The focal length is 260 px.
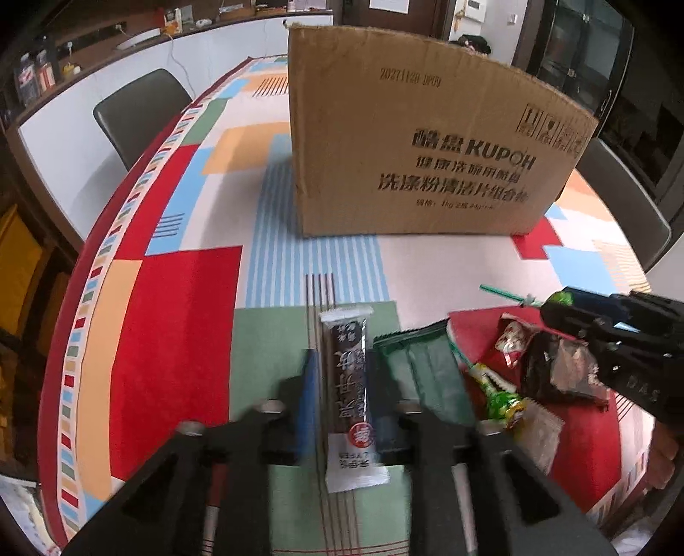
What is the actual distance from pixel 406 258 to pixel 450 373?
9.5cm

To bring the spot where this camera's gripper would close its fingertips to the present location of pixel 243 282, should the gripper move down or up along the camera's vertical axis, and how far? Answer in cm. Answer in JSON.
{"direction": "up", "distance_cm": 4.1}

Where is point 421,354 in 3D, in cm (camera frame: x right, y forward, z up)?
(4.8, 14.4, -3.7)

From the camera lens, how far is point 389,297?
0.180 meters

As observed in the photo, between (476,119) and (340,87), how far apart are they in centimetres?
8.1

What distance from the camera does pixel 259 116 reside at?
1.091 feet

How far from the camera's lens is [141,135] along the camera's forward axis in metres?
0.473

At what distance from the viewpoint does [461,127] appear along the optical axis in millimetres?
120

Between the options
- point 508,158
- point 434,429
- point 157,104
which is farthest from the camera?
point 157,104

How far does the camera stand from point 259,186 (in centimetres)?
23.7

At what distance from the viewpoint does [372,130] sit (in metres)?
0.123

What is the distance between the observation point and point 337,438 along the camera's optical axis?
123 millimetres

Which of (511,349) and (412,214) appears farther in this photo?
(412,214)

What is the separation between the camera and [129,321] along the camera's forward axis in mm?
156

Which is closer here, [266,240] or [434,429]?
[434,429]

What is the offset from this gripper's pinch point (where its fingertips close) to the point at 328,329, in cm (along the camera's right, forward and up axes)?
(-0.6, 2.8, 1.1)

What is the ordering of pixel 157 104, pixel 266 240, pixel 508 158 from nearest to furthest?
pixel 508 158
pixel 266 240
pixel 157 104

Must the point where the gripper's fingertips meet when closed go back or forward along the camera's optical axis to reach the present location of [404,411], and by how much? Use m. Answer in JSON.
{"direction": "back", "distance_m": 0.052}

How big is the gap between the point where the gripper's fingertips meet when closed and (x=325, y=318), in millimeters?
38

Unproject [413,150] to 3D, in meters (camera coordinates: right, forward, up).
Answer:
(0.044, 0.135, 0.083)

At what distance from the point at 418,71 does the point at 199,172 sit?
258 millimetres

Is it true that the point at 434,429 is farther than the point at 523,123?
No

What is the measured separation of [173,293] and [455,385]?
0.672 ft

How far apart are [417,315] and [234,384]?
0.420 feet

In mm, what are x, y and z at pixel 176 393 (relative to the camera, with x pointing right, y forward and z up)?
(-104, 136, -66)

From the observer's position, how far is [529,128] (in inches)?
4.47

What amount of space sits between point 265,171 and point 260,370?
0.668ft
